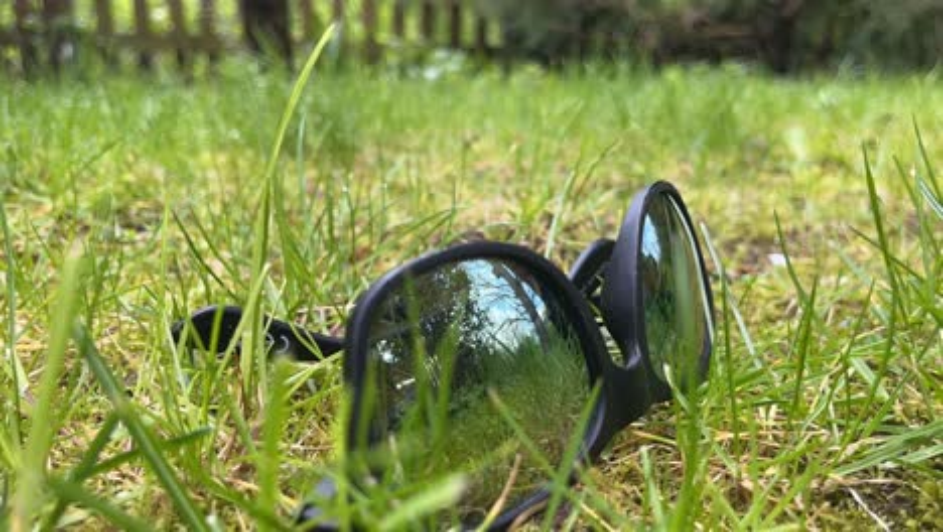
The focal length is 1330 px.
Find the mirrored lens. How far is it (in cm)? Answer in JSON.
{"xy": [476, 379], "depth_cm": 26.6}
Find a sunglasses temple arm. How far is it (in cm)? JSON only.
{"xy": [275, 335], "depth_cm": 31.0}
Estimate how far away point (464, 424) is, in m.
0.26
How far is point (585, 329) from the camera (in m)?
0.28
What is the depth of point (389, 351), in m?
0.25
